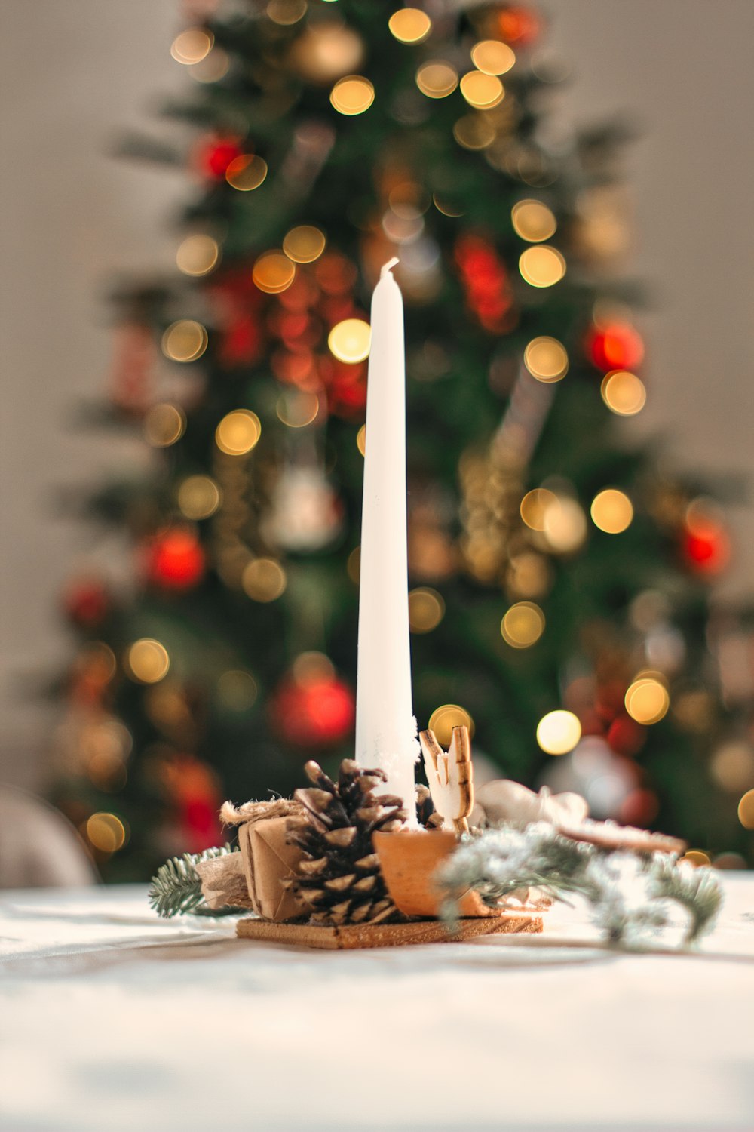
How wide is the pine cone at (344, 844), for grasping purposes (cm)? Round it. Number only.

4

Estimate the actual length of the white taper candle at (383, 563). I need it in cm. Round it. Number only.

24

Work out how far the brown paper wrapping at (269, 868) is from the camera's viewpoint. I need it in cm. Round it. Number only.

71

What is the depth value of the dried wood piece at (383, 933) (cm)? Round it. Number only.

68

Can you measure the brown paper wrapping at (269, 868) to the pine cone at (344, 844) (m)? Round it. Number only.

0.04

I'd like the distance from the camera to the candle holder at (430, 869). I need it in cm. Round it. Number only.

67

